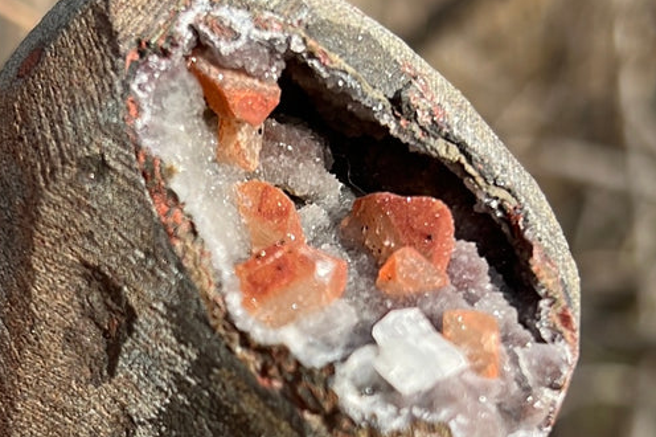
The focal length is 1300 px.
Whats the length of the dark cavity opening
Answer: approx. 32 millimeters
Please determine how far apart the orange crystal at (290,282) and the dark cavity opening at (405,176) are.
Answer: approx. 21 millimeters
